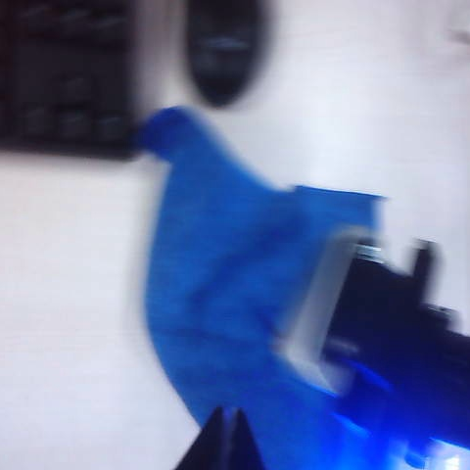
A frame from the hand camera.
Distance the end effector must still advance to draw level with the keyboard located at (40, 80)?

around 20.6 centimetres

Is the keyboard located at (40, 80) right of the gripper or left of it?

left

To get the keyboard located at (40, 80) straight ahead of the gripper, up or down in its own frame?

up

